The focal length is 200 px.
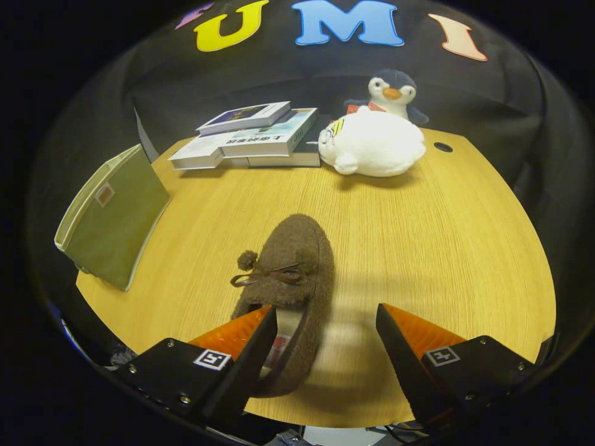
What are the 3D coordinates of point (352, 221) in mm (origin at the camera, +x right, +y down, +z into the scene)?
(80, -3, 288)

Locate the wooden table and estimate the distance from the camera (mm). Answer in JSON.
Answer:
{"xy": [432, 248], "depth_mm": 231}

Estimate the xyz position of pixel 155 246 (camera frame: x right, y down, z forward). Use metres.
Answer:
(-0.298, 0.050, 0.343)

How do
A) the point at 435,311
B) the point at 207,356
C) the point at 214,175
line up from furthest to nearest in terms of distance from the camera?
the point at 214,175, the point at 435,311, the point at 207,356

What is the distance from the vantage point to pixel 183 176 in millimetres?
492

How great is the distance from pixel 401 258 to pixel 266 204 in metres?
0.235

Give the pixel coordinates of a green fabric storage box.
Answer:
(116,220)

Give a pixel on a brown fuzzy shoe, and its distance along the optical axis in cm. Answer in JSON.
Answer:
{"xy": [296, 272], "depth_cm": 18.4}

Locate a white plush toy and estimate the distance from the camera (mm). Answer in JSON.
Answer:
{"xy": [374, 148], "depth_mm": 288}

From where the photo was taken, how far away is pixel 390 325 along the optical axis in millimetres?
103

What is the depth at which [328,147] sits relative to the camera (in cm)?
34.2

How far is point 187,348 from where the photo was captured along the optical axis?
71 millimetres

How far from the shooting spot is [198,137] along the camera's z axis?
50.0cm

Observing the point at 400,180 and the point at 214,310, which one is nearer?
the point at 214,310

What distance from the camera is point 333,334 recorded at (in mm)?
193

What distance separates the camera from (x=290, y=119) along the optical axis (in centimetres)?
44.8

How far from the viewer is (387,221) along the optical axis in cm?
27.4

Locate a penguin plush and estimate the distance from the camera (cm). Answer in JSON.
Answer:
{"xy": [392, 93], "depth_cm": 29.5}

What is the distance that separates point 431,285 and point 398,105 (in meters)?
0.396

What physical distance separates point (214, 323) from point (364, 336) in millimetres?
191

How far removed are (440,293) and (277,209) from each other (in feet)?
0.915

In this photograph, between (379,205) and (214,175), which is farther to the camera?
(214,175)
